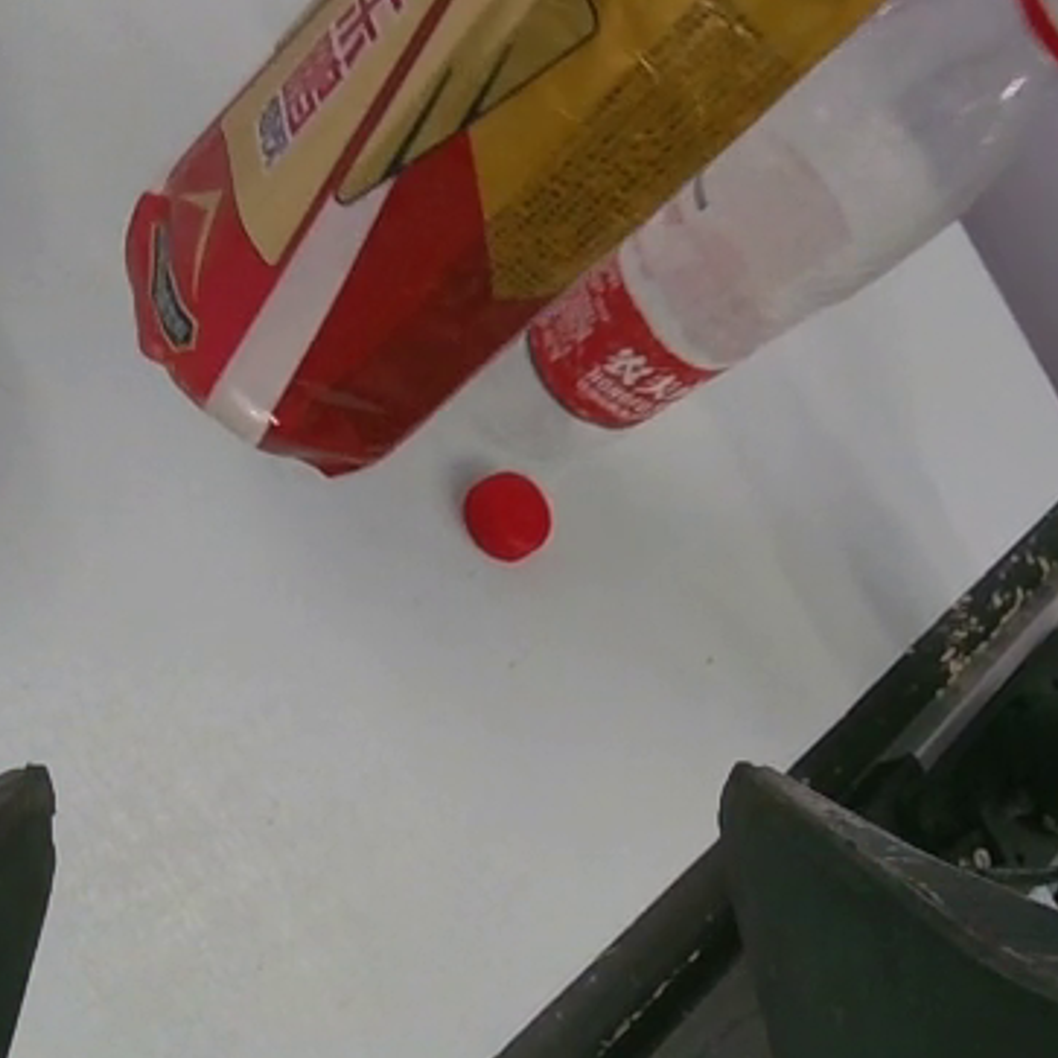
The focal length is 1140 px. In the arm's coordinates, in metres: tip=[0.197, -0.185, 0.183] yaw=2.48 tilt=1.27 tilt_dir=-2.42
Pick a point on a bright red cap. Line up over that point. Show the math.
Bright red cap: pixel (502, 511)
Going straight down, the gripper lands at: (44, 921)
Offset right in the picture ≈ 0.146 m
Offset up in the picture ≈ 0.150 m
Picture right, in the arm's axes = (cos(yaw), sin(yaw)) = (cos(2.48), sin(2.48)) = (-0.789, 0.614)
Picture up, in the arm's axes = (-sin(yaw), cos(yaw)) = (-0.614, -0.789)
Move = offset right × picture right + offset up × picture up = 0.146 × (-0.789, 0.614) + 0.150 × (-0.614, -0.789) = (-0.207, -0.029) m
Target = tip + move = (0.197, -0.185) + (-0.207, -0.029) = (-0.010, -0.214) m
Distance to move = √((-0.207)² + (-0.029)²) = 0.209 m
Lined up to begin with (within 0.02 m)? 0.209 ≥ 0.02, so no
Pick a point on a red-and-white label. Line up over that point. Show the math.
Red-and-white label: pixel (613, 374)
Going straight down, the gripper lands at: (44, 921)
Offset right in the picture ≈ 0.151 m
Offset up in the picture ≈ 0.177 m
Picture right, in the arm's axes = (cos(yaw), sin(yaw)) = (cos(2.48), sin(2.48)) = (-0.789, 0.614)
Picture up, in the arm's axes = (-sin(yaw), cos(yaw)) = (-0.614, -0.789)
Move = offset right × picture right + offset up × picture up = 0.151 × (-0.789, 0.614) + 0.177 × (-0.614, -0.789) = (-0.228, -0.047) m
Target = tip + move = (0.197, -0.185) + (-0.228, -0.047) = (-0.031, -0.232) m
Distance to move = √((-0.228)² + (-0.047)²) = 0.233 m
Lined up to begin with (within 0.02 m)? 0.233 ≥ 0.02, so no
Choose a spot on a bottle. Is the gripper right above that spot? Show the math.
Bottle: pixel (899, 132)
Going straight down, the gripper lands at: (44, 921)
Offset right in the picture ≈ 0.159 m
Offset up in the picture ≈ 0.192 m
Picture right, in the arm's axes = (cos(yaw), sin(yaw)) = (cos(2.48), sin(2.48)) = (-0.789, 0.614)
Picture up, in the arm's axes = (-sin(yaw), cos(yaw)) = (-0.614, -0.789)
Move = offset right × picture right + offset up × picture up = 0.159 × (-0.789, 0.614) + 0.192 × (-0.614, -0.789) = (-0.243, -0.054) m
Target = tip + move = (0.197, -0.185) + (-0.243, -0.054) = (-0.046, -0.239) m
Distance to move = √((-0.243)² + (-0.054)²) = 0.249 m
Lined up (within 0.02 m)? 0.249 ≥ 0.02, so no
